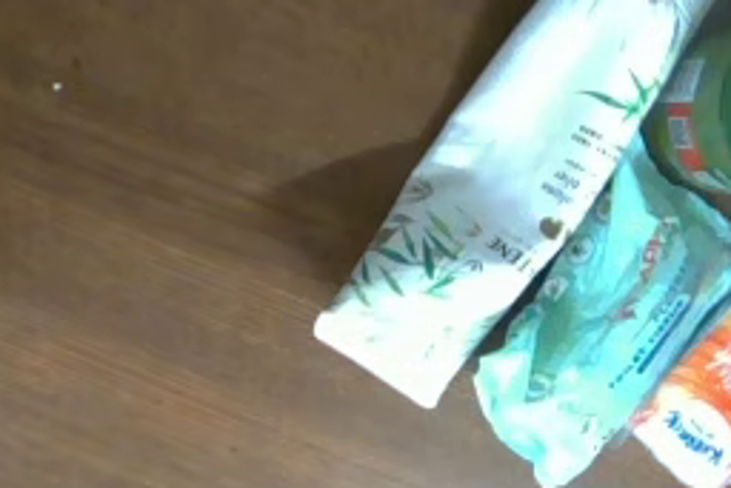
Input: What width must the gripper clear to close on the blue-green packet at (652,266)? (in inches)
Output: Around 2.2 in, I'd say.
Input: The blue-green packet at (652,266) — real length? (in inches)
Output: 4.7 in or so.
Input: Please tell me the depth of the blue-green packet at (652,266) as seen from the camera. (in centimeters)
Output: About 32.9 cm.
